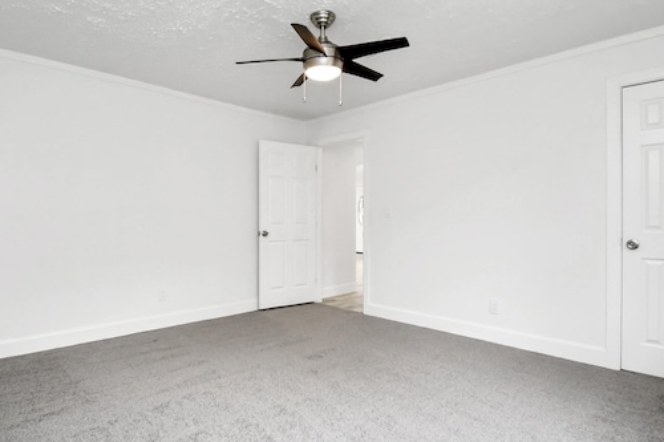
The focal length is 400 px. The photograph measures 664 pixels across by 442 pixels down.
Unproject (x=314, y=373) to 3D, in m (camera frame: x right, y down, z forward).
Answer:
(-0.14, 1.11, 2.95)

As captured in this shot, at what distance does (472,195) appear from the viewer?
3.94 m

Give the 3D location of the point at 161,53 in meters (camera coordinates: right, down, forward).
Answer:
(-1.38, -1.35, 3.20)

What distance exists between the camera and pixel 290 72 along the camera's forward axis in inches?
144

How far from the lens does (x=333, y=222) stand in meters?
5.78

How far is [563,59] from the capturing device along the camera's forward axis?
3348 millimetres

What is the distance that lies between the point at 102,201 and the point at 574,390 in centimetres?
408

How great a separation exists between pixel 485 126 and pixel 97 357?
155 inches

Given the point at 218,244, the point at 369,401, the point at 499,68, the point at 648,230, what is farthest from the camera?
the point at 218,244

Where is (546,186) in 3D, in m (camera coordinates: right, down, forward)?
(1.79, -0.29, 3.49)

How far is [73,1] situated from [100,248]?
2137 millimetres

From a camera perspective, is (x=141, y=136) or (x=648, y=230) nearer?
(x=648, y=230)

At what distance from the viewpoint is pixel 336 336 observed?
3.89 metres

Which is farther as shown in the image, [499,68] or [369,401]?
[499,68]

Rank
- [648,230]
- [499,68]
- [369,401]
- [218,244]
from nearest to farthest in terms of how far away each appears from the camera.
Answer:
[369,401], [648,230], [499,68], [218,244]

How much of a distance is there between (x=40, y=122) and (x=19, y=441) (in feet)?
8.33

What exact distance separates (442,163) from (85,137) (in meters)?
3.42

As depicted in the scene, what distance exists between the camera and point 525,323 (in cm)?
360

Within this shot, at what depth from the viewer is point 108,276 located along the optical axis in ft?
12.3

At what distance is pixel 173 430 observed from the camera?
6.98 ft

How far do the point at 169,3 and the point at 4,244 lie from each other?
2.37 m

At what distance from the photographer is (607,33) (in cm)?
303

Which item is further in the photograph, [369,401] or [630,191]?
[630,191]
